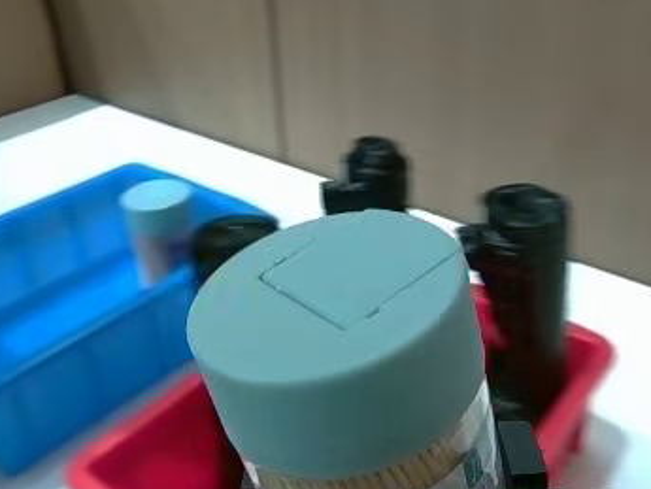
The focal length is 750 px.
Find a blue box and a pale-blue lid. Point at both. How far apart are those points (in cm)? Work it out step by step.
Blue box: pixel (21, 325), depth ≈ 54.8 cm
Pale-blue lid: pixel (334, 335), depth ≈ 10.8 cm
Difference across the image ≈ 26.3 cm
Depth difference = 54.8 - 10.8 = 44.0 cm
Straight-line distance = sqrt(difference across the image^2 + depth difference^2) = sqrt(26.3^2 + 44.0^2) = 51.3 cm
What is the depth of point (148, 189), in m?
0.552
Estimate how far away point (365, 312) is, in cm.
11.1
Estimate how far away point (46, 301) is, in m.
0.572
